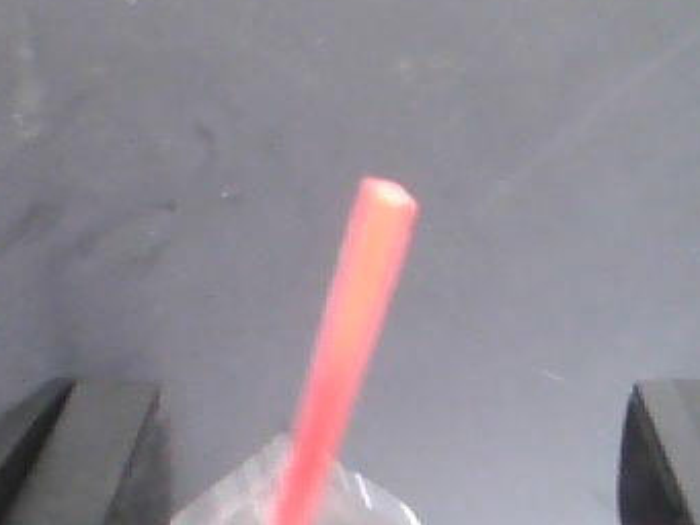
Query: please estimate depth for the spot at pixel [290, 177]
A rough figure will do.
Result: It's roughly 11 in from the lens.
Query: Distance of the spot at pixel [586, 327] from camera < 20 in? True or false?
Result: True
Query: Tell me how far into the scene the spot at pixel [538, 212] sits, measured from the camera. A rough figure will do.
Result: Somewhere near 11 in.
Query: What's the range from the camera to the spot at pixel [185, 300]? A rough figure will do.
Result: Looks like 10 in.
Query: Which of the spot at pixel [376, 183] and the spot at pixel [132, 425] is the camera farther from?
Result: The spot at pixel [376, 183] is deeper.
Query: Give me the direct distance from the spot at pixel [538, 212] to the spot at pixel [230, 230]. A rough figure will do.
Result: It's about 3 in.
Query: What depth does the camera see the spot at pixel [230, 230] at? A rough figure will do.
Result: Maybe 11 in.
